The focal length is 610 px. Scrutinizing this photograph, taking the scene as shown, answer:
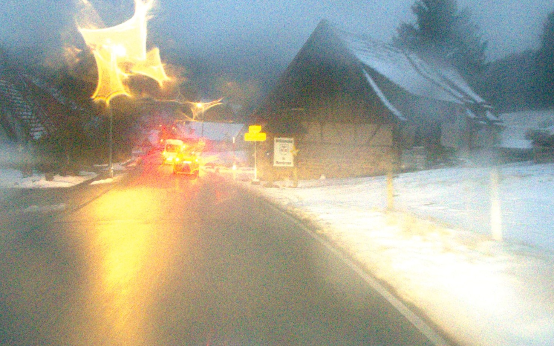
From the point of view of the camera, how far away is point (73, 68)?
34.2 metres

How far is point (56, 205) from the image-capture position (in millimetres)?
17130

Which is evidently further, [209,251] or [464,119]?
[464,119]

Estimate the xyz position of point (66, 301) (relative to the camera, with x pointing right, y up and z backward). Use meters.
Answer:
(-2.14, -1.25, -6.22)

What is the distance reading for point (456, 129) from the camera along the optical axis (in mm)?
42478

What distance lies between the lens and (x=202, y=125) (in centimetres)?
3067

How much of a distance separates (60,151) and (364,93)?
2023 cm

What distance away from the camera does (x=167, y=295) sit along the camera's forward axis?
666 centimetres

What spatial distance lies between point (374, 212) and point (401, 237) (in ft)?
12.5

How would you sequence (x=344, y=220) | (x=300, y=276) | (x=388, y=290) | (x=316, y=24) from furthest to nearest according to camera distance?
(x=316, y=24)
(x=344, y=220)
(x=300, y=276)
(x=388, y=290)

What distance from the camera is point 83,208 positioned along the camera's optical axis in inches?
657

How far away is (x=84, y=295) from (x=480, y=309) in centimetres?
410

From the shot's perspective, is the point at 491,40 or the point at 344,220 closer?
the point at 344,220

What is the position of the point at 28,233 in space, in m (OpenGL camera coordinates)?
(-4.67, -1.09, -11.44)

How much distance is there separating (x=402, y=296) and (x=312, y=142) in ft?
90.9

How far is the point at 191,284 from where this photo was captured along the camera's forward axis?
282 inches

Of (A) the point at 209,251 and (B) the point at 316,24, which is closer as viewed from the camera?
(A) the point at 209,251

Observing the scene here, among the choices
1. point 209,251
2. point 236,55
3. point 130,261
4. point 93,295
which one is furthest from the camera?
point 236,55

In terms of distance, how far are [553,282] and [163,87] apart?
157ft

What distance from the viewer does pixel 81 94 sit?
110 ft

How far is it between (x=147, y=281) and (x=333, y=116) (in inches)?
1058

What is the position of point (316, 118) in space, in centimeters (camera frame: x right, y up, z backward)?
(220, 291, -3399)

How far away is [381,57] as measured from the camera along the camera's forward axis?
3816 centimetres
